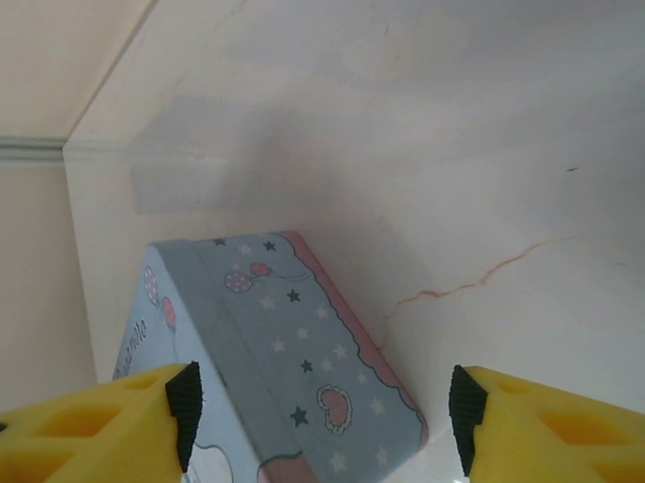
Estimate how far from the lens the spot at pixel x=114, y=383 is. -> 7.8 centimetres.
Camera-wise, the spot at pixel x=206, y=296 or the spot at pixel x=238, y=449, which is closer? -> The nearer one is the spot at pixel x=238, y=449.
Check which of the spot at pixel x=184, y=173 and the spot at pixel x=371, y=262 is farther from the camera. -> The farther one is the spot at pixel x=184, y=173.
How much distance separates the camera from the spot at pixel x=179, y=23? -> Somewhere near 28.7 centimetres.
